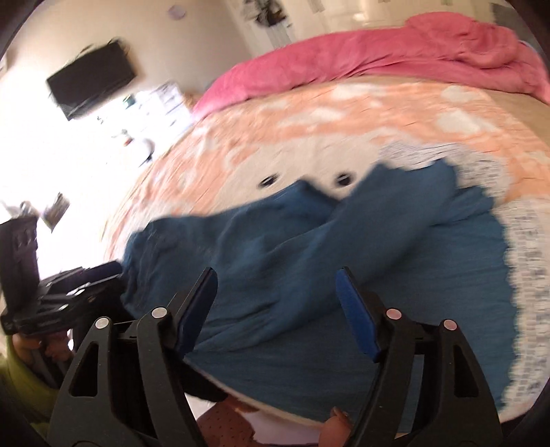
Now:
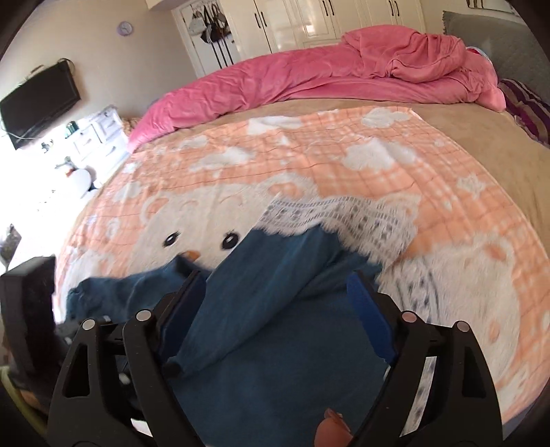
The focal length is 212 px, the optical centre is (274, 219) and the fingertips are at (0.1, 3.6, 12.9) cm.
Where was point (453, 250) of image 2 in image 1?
[540, 201]
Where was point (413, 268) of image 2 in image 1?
[515, 207]
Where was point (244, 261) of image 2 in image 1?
[376, 187]
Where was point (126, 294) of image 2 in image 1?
[217, 231]
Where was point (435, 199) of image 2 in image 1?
[518, 162]
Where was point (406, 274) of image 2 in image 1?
[512, 211]
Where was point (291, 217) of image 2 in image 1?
[408, 157]
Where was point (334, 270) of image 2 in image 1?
[458, 201]
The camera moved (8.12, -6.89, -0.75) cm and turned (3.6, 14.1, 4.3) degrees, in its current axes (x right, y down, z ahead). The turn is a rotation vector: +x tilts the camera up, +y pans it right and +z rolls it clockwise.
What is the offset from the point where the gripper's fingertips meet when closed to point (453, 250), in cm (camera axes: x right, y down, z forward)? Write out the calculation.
Same point in image 1: (540, 201)
Lens distortion: too large to triangulate
Depth ≈ 17.7 cm
Right of the camera ≈ 20.5 cm
Down from the camera ≈ 3.5 cm
Offset = (right, down, depth) − fingertips = (20.5, 3.5, 17.7) − (0.1, 3.6, 12.9) = (20.4, -0.1, 4.8) cm
Between the fingers? no
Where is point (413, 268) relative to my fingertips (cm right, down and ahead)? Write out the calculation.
Same point in image 1: (515, 207)
Lens distortion: too large to triangulate
Depth ≈ 18.2 cm
Right of the camera ≈ 14.3 cm
Down from the camera ≈ 5.1 cm
Offset = (right, down, depth) − fingertips = (14.3, 5.1, 18.2) − (0.1, 3.6, 12.9) = (14.2, 1.5, 5.3) cm
Between the fingers? no
